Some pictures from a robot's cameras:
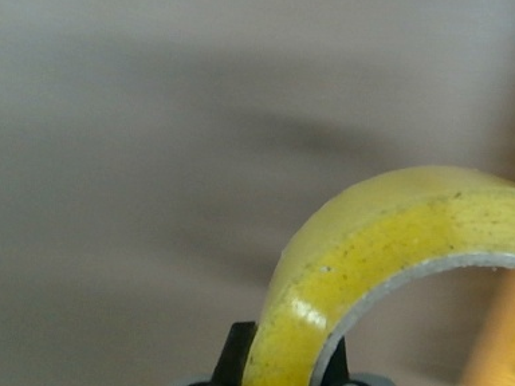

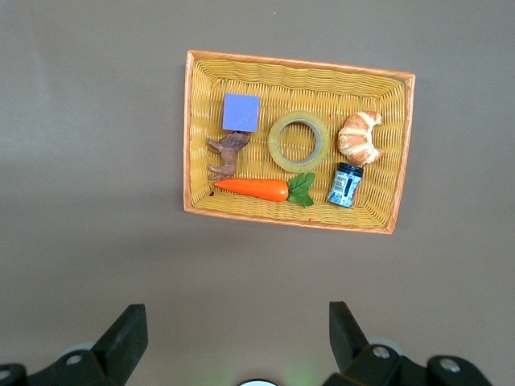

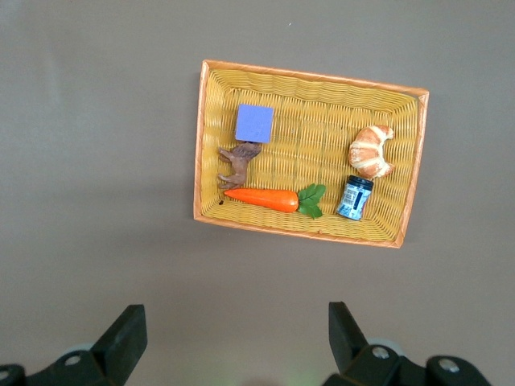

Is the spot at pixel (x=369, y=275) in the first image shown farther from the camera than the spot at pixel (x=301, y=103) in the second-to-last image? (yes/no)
no
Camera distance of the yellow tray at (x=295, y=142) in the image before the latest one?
approximately 60.8 cm
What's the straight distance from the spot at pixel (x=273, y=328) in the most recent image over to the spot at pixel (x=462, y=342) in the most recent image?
approximately 41.2 cm
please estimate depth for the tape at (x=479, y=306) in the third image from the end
approximately 31.7 cm
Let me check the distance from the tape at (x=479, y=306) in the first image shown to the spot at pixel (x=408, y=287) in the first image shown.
approximately 4.6 cm
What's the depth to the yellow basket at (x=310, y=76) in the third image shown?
approximately 51.8 cm
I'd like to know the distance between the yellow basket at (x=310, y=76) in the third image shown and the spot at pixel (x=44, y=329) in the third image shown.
approximately 76.5 cm
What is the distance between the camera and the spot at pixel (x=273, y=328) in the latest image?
approximately 67.0 cm
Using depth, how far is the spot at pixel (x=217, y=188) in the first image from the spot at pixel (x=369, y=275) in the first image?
approximately 24.2 cm
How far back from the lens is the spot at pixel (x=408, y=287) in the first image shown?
approximately 32.7 cm
